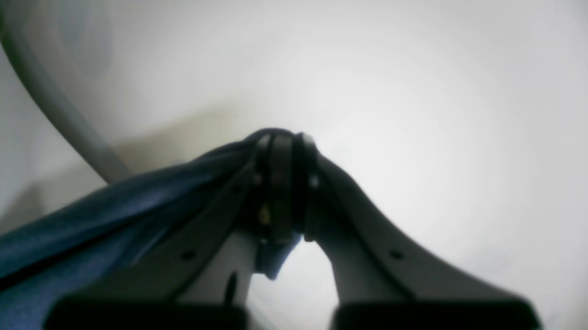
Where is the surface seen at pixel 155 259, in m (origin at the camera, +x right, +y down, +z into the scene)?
(-0.031, 0.021, 0.057)

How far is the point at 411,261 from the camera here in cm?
5.7

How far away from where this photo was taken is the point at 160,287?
0.05 m

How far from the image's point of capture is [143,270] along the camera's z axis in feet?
0.17

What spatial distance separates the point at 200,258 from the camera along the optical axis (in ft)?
0.19

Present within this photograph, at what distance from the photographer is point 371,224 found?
69mm

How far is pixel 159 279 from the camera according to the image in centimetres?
5.1

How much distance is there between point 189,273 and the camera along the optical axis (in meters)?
0.05

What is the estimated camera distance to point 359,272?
6.7cm

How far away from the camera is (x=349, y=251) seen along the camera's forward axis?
0.235 feet
